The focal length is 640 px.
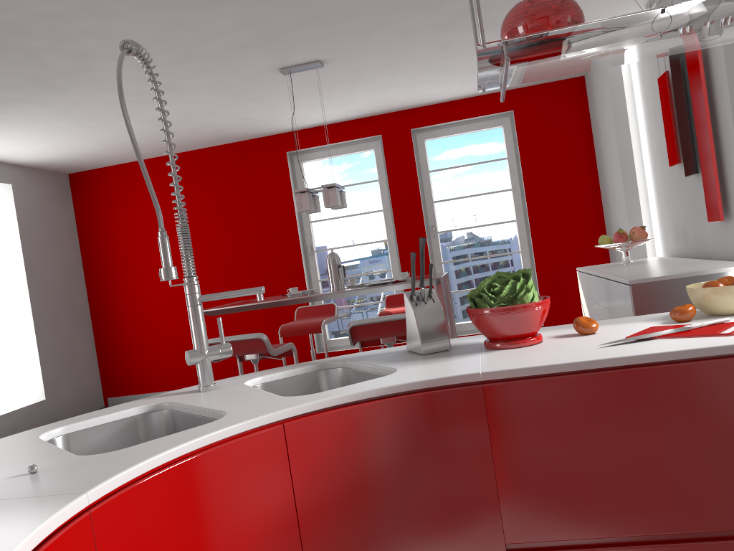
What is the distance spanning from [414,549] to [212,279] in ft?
18.5

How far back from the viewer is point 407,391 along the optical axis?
1455 mm

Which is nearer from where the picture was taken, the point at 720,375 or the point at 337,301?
the point at 720,375

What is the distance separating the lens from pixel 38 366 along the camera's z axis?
6.16 metres

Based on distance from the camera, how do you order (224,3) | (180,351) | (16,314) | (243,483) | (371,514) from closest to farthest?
(243,483)
(371,514)
(224,3)
(16,314)
(180,351)

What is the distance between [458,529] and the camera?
1450 millimetres

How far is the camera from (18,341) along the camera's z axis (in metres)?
6.19

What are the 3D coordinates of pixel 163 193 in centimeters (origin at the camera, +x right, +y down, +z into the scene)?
(-219, -88, 681)

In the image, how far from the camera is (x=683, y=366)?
136 cm

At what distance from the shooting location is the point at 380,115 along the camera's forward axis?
635 cm

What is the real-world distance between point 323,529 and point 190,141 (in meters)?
5.54

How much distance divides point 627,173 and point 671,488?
4.16 m

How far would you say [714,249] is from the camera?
3864mm

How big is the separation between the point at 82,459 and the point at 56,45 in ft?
10.2

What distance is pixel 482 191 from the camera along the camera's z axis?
20.8 ft

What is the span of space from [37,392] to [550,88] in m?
5.75

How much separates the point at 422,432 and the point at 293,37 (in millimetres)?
3142

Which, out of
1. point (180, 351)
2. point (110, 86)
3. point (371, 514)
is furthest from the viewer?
point (180, 351)

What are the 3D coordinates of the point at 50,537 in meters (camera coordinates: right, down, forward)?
(-0.44, 0.36, 0.89)

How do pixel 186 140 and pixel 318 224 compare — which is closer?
pixel 186 140

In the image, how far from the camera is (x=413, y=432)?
1.44 meters

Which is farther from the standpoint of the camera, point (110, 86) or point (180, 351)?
point (180, 351)

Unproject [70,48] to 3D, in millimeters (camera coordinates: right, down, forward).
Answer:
(-1676, -1283, 3594)
